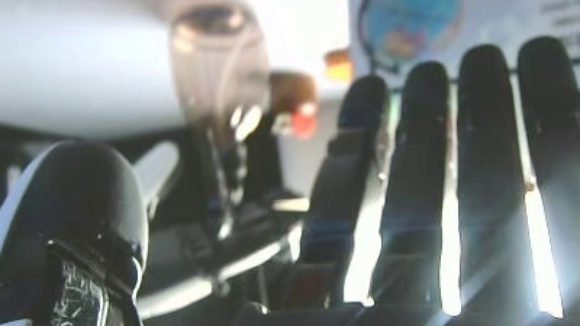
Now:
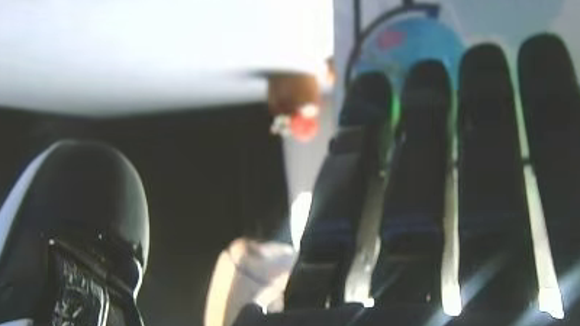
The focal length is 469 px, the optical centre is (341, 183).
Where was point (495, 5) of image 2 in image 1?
out of view
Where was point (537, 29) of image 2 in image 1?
out of view
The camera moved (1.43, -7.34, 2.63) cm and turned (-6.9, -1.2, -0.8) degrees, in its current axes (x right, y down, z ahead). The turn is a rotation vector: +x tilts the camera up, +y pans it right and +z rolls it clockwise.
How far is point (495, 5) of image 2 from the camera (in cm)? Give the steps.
In image 1: out of view, so can't triangulate
Depth ~ 20.3 cm
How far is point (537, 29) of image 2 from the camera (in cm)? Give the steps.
In image 1: out of view, so can't triangulate
Depth ~ 19.6 cm
